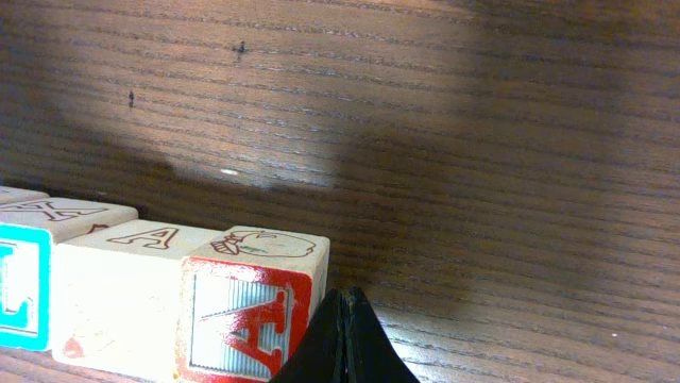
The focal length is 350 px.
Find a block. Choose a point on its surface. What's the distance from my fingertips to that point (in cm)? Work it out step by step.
Where the fingertips would meet: at (336, 316), depth ≈ 9.5 cm
Block: at (253, 272), depth ≈ 7.5 cm
Forward = object depth − fingertip depth = 7.5 − 9.5 = -2.0 cm
Right of the fingertips ≈ -1.8 cm
Down from the fingertips ≈ -1.7 cm
Distance = √(forward² + right² + down²) = √((-2.0)² + (-1.8)² + (-1.7)²) = 3.2 cm
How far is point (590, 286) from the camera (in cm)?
9.3
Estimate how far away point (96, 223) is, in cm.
9.4
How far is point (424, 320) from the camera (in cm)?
10.0
